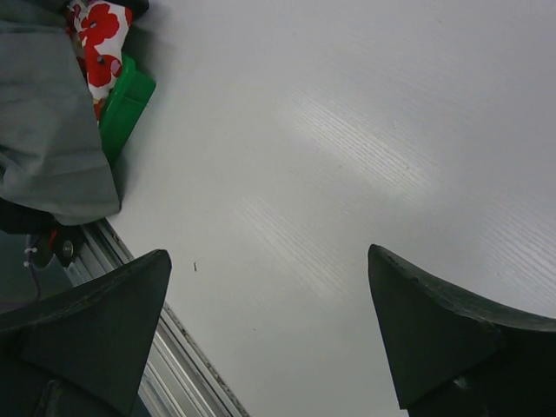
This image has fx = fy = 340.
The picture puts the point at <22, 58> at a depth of 412 millimetres.
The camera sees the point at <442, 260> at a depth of 306 millimetres.
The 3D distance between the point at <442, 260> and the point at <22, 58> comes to 524 millimetres.
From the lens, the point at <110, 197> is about 514 millimetres away.
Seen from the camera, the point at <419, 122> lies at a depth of 325 millimetres.
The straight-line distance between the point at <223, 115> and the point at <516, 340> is 429 millimetres.
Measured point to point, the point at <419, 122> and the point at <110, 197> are 435 millimetres apart.
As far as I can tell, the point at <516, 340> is 55 millimetres from the camera.
